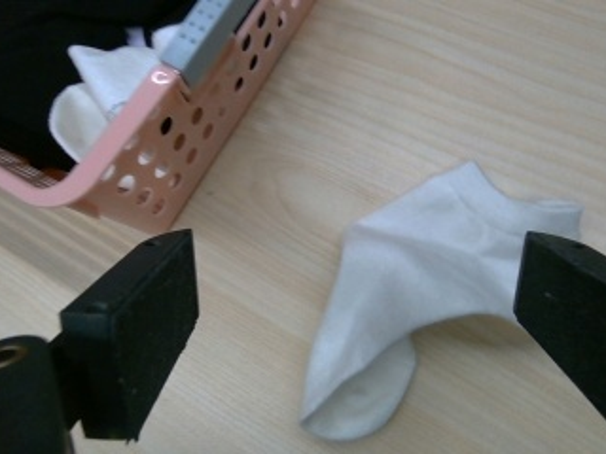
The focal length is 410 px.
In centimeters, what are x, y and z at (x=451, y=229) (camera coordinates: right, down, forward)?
(7.2, 0.1, 19.7)

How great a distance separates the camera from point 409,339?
0.189 metres

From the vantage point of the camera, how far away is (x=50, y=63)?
0.752ft

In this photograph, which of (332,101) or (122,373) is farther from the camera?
(332,101)

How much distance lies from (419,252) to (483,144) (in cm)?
7.0

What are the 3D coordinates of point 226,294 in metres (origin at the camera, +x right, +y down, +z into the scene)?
(-0.038, 0.034, 0.208)

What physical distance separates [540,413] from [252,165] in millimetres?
181

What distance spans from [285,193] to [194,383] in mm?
104

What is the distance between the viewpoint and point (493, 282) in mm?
189

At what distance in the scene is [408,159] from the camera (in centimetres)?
21.3

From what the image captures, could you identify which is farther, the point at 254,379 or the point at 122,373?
the point at 254,379

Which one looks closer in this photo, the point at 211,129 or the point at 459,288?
the point at 459,288

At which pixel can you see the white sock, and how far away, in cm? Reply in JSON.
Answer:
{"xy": [421, 284], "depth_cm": 18.2}

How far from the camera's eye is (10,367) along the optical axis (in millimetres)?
59

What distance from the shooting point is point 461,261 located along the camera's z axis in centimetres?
19.3

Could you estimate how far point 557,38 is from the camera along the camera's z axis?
218 millimetres

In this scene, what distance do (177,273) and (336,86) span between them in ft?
0.573

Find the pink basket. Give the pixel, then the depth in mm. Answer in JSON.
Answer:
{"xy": [154, 159], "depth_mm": 180}

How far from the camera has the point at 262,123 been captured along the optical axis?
0.760 ft
